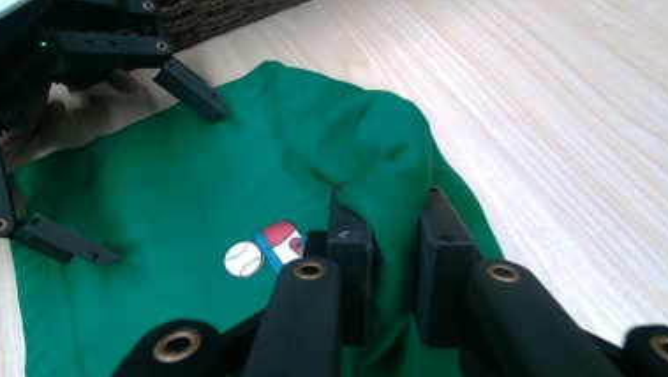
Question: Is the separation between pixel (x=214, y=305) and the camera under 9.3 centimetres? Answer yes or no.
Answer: no

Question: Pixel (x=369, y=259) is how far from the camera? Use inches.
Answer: 3.0 inches from the camera.

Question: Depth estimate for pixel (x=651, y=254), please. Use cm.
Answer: 18.2 centimetres.

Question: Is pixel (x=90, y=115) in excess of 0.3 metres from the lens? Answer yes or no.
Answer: no

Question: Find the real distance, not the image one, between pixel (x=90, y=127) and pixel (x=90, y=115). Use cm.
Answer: I'd say 1.0 centimetres.

